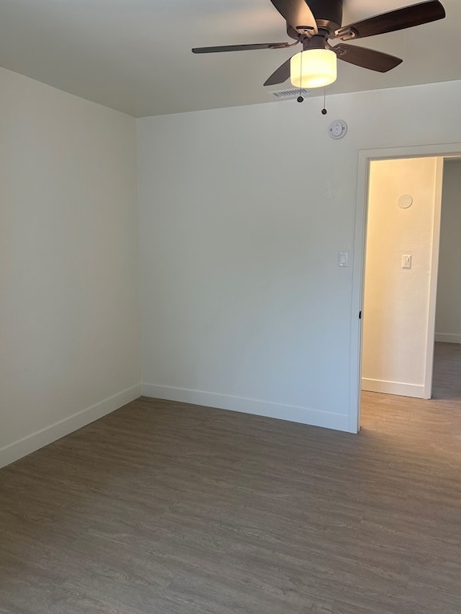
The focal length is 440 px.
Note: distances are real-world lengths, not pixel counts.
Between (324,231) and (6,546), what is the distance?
2.85 metres

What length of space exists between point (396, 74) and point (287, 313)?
6.10 ft

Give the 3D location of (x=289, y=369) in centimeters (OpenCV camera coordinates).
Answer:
(50, 52, 372)

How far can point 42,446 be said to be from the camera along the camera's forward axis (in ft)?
10.7

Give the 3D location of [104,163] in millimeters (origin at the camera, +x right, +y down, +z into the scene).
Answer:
(-1058, -1210, 3693)

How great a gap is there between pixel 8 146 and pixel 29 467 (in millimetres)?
2128

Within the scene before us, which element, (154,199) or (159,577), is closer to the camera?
(159,577)

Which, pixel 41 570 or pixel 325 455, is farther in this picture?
pixel 325 455

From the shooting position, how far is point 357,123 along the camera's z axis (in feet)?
10.7

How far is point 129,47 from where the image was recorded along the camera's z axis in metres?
2.43

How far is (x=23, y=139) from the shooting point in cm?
295

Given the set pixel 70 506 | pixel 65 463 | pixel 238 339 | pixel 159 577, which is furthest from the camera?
pixel 238 339

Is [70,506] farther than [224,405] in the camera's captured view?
No

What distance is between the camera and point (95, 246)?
12.0 feet

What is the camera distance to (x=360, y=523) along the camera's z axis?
2.43 metres

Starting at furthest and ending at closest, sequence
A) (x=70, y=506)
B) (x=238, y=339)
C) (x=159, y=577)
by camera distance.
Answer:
(x=238, y=339), (x=70, y=506), (x=159, y=577)

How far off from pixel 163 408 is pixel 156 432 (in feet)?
1.70

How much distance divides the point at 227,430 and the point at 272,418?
457 millimetres

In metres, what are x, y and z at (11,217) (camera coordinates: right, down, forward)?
(-1.45, -0.59, 2.92)

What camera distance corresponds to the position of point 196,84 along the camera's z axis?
305 cm

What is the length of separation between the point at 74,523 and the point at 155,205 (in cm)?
269

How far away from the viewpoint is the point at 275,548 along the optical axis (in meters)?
2.23

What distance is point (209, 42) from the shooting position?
2.36m
